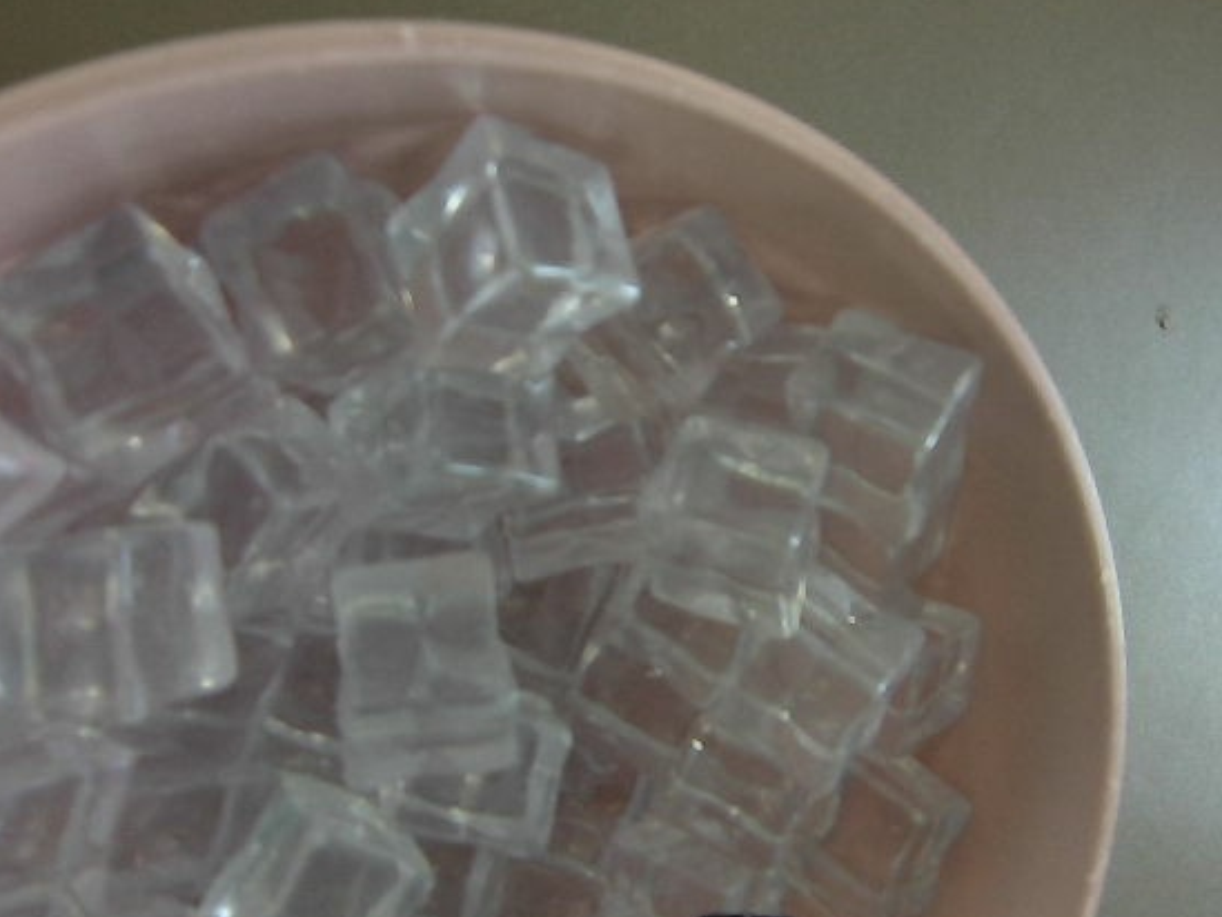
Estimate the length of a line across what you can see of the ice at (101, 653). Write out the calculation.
True size ≈ 2.4 cm
Opposite edges: (81, 533), (112, 719)
Apparent size = sqrt((112 - 81)^2 + (719 - 533)^2) = 189 px
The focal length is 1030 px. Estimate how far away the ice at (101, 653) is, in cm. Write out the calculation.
Distance from the camera = focal length * true size / apparent size = 1030 * 2.4 / 189 = 13.1 cm
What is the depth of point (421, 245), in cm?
12.5
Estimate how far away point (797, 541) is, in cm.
14.9
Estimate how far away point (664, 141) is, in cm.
12.1
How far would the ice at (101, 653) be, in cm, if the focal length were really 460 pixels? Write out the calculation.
Distance from the camera = focal length * true size / apparent size = 460 * 2.4 / 189 = 5.8 cm
